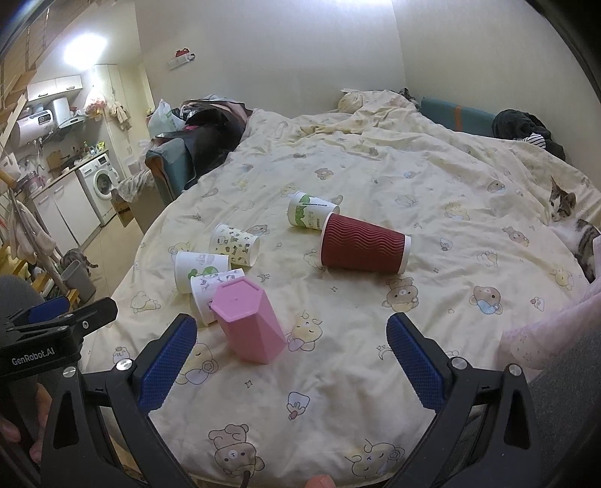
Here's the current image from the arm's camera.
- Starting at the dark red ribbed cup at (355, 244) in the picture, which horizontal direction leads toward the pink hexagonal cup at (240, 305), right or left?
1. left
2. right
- 1. left
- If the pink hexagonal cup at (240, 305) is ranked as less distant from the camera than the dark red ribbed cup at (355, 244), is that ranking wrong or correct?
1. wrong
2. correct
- 2. correct
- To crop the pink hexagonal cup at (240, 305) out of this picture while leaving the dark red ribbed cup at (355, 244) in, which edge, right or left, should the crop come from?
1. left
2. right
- 1. left
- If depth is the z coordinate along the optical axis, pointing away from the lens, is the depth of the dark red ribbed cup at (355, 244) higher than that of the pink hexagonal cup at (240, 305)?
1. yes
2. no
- 1. yes
